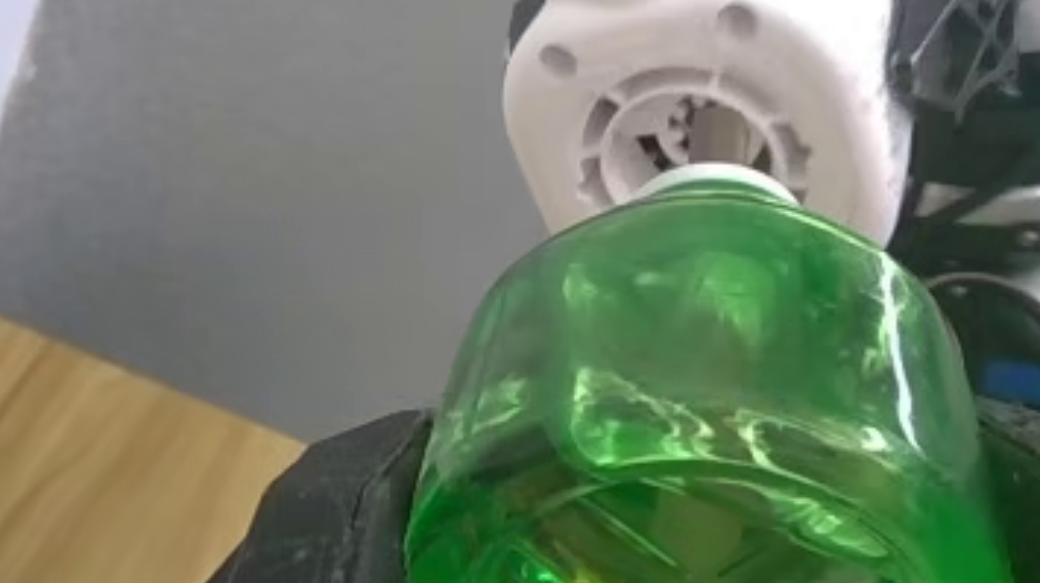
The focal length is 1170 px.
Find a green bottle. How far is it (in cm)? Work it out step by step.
Location: (707, 552)
Edges: (409, 551), (973, 430)
Span in the image = sqrt((973 - 409)^2 + (551 - 430)^2) = 577 px
Real span: about 4.2 cm
Depth = focal length * real span / span in the image = 1170 * 4.2 / 577 = 8.5 cm
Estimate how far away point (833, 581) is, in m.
0.083
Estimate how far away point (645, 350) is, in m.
0.083
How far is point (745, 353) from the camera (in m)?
0.083
